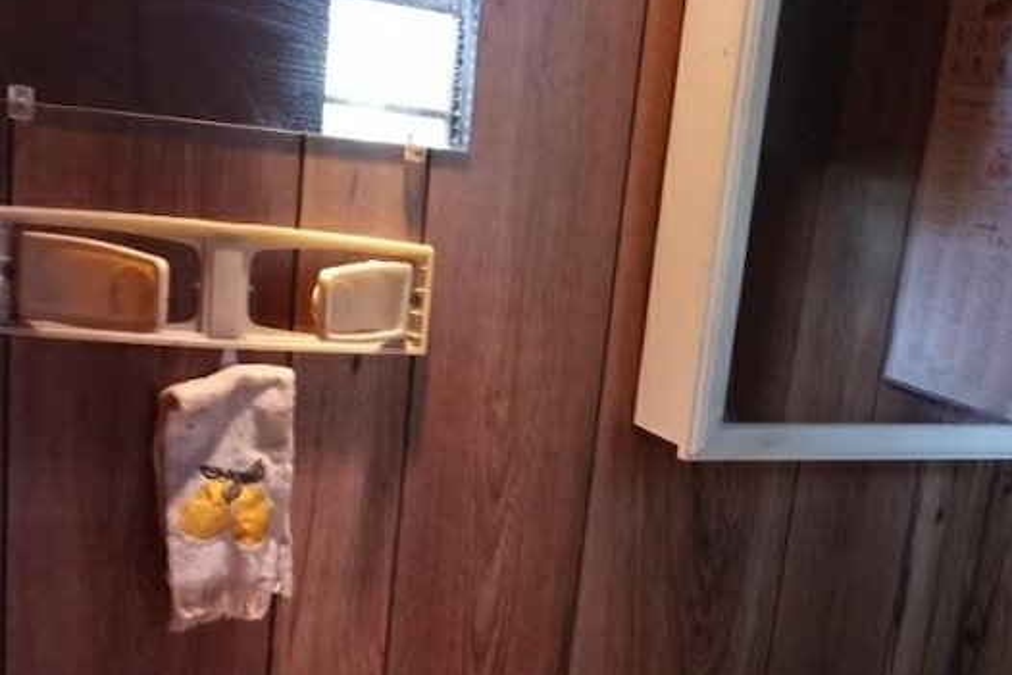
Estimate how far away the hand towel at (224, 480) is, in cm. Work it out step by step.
Opposite edges: (226, 366), (226, 620)
True span ≈ 19.4 cm
Span in pixels = 620 - 366 = 254 px
Focal length ≈ 1350 px
Distance = focal length × true span / span in pixels = 1350 × 19.4 / 254 = 103.1 cm
